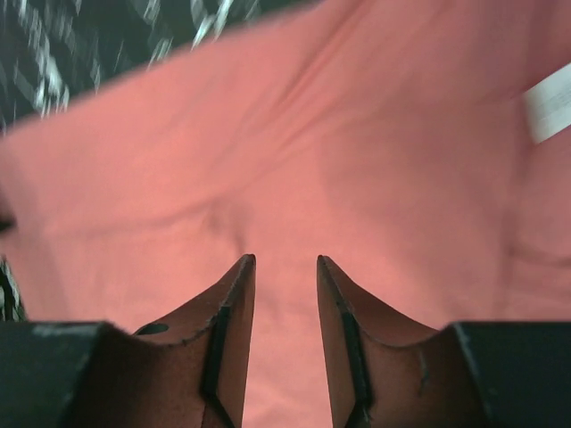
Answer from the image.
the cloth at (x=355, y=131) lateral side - right
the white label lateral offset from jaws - right: 133 millimeters
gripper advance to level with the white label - 76 millimeters
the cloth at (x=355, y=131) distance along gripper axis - 104 millimeters
